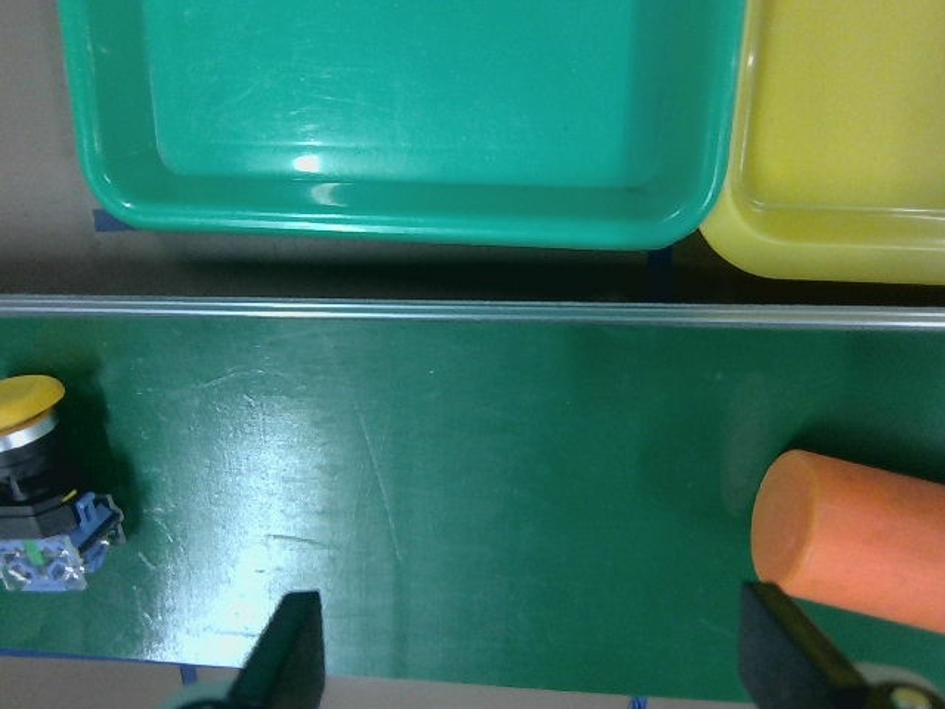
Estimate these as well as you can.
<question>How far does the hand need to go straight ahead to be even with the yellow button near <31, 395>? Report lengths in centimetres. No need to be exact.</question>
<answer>about 8 centimetres</answer>
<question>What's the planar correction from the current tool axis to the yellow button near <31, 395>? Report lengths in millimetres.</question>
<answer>left: 168 millimetres, then up: 34 millimetres</answer>
